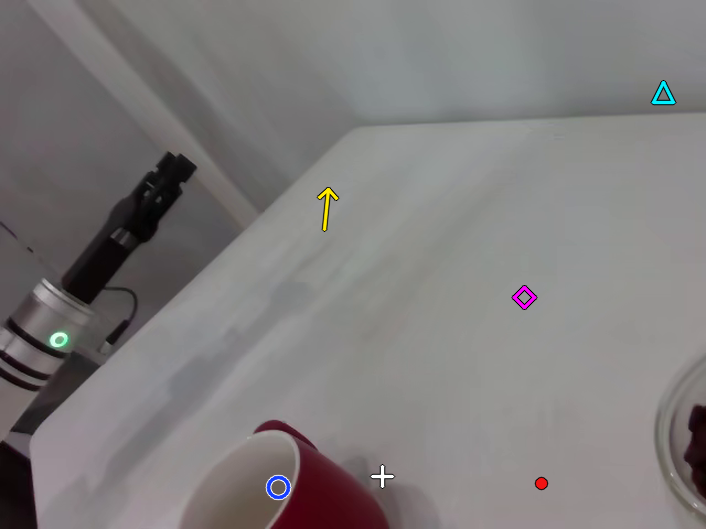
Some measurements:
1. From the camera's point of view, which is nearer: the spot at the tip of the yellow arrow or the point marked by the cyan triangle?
The point marked by the cyan triangle is in front.
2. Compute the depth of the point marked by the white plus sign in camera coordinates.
Around 15.5 inches.
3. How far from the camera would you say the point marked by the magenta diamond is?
It's 17.1 inches away.
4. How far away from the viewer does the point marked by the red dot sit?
Its depth is about 12.8 inches.
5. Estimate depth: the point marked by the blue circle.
Looks like 14.4 inches.
